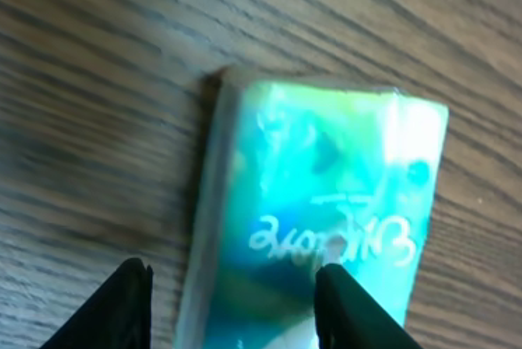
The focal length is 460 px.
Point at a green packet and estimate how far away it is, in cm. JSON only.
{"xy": [323, 149], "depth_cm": 9.4}
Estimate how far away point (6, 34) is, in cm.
9.7
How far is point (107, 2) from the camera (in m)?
0.102
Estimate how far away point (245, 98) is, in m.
0.092
